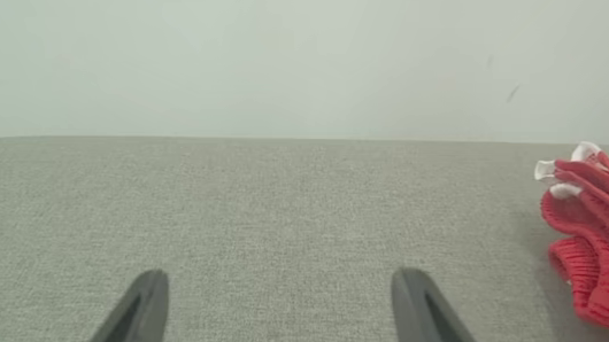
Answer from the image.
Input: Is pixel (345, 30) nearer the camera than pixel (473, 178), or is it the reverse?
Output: pixel (473, 178)
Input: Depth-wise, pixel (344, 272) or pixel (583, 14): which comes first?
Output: pixel (344, 272)
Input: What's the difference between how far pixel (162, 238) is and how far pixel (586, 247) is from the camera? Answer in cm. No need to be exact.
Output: about 4 cm
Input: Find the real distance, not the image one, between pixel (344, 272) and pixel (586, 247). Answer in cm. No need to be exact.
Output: about 12 cm
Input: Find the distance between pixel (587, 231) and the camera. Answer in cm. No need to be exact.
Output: about 27 cm
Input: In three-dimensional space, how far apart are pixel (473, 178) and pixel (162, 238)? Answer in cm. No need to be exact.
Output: about 23 cm
